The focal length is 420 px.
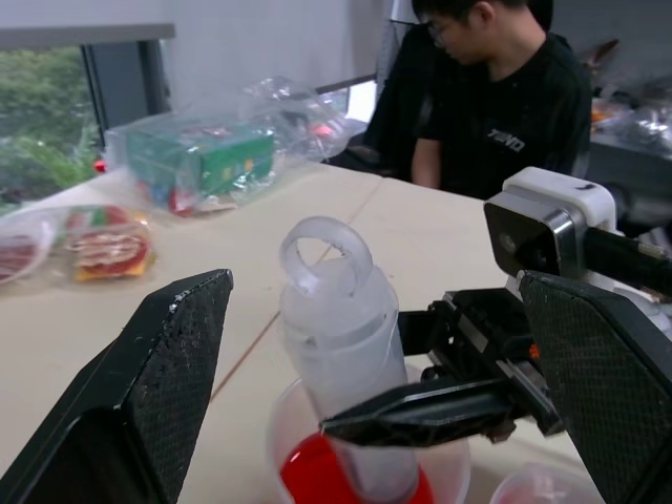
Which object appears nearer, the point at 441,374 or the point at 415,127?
the point at 441,374

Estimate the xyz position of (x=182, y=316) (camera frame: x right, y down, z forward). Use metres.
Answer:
(-0.028, 0.011, 0.074)

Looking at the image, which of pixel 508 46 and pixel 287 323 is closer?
pixel 287 323

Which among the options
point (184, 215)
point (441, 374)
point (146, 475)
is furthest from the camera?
point (184, 215)

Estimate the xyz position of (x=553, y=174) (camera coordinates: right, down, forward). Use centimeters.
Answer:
(8.9, -3.3, 17.0)

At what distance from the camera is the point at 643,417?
6.2cm

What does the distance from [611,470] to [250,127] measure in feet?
1.982

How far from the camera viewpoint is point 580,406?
0.254ft

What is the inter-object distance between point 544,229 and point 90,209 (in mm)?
471

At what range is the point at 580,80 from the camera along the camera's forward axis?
0.853 meters

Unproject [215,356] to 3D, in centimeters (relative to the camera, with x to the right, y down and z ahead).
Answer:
(-2.7, 2.2, 9.0)

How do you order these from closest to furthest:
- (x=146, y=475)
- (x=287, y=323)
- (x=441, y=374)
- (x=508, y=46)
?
1. (x=146, y=475)
2. (x=287, y=323)
3. (x=441, y=374)
4. (x=508, y=46)

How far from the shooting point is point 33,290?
1.269ft

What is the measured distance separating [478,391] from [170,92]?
3.218 feet

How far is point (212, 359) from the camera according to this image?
8.8 cm

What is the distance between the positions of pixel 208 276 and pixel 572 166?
3.174 feet

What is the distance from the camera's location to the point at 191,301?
7.9cm

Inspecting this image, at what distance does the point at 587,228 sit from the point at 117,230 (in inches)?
16.97

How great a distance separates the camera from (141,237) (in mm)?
434

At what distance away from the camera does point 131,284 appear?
41.2cm

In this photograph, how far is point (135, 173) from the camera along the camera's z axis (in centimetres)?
54.1

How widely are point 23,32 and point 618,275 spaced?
0.853 meters

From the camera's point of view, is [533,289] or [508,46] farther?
[508,46]
